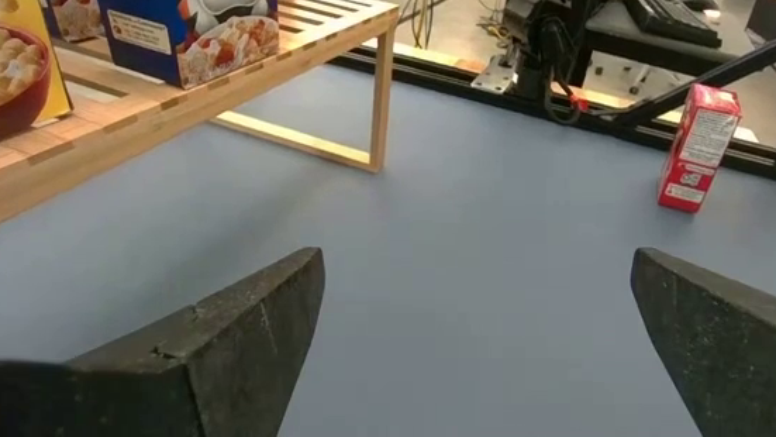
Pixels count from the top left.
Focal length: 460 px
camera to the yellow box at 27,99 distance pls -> 15.7 centimeters
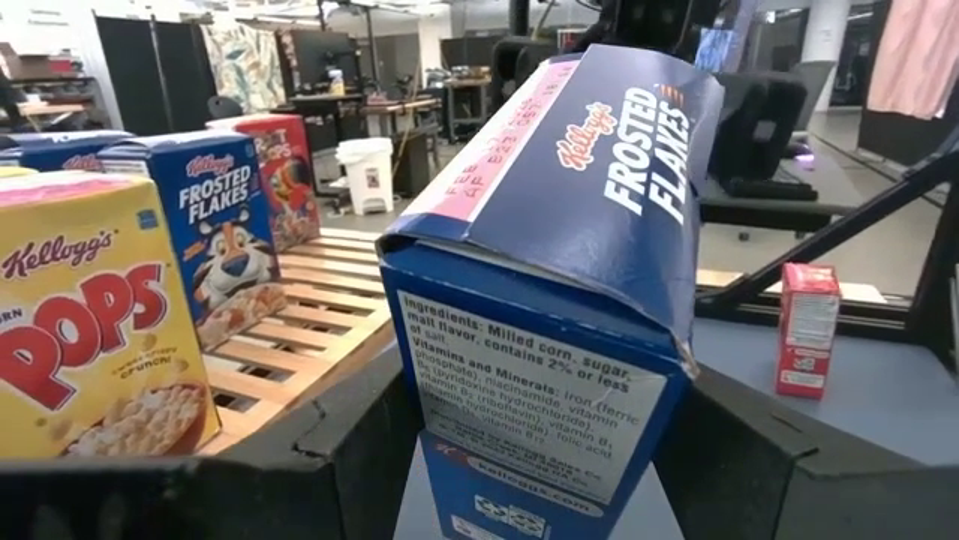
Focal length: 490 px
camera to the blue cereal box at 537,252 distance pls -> 6.6 centimeters
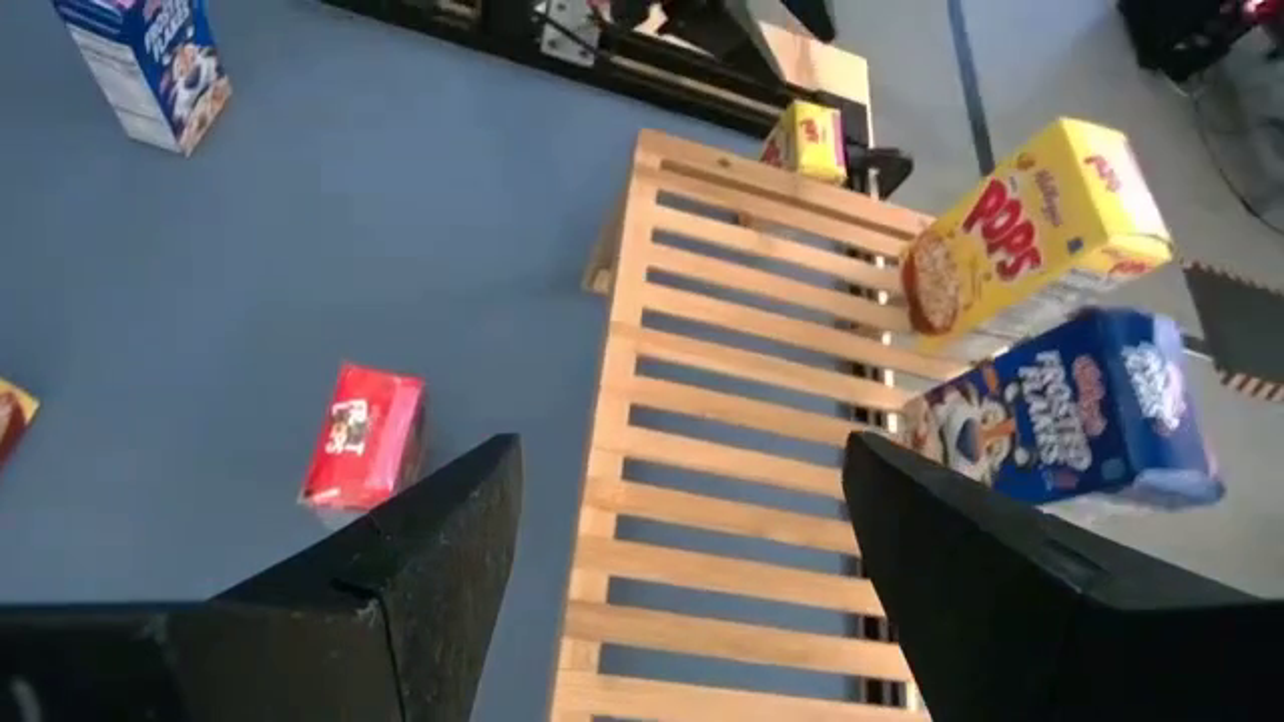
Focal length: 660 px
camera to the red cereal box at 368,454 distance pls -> 31.8 centimeters
